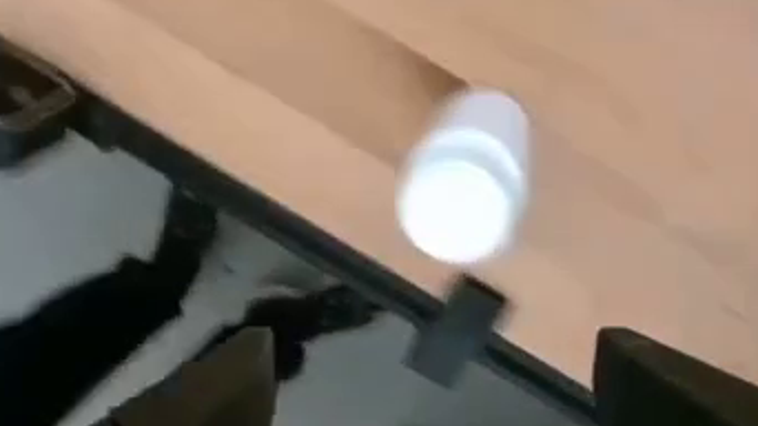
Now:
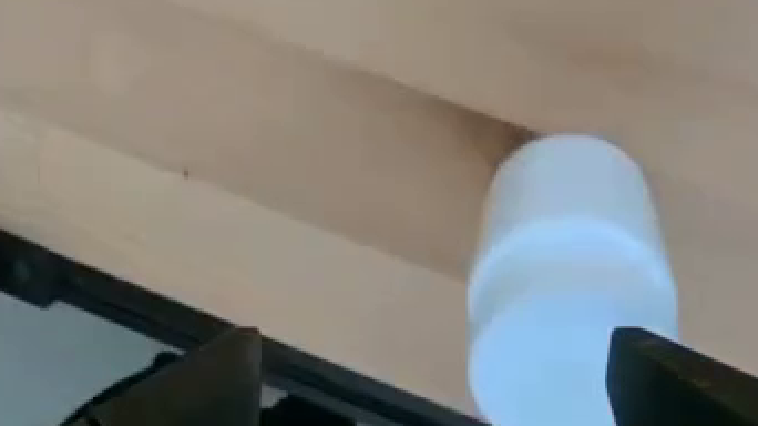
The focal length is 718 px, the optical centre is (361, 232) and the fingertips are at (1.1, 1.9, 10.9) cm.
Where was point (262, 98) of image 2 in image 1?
[293, 29]
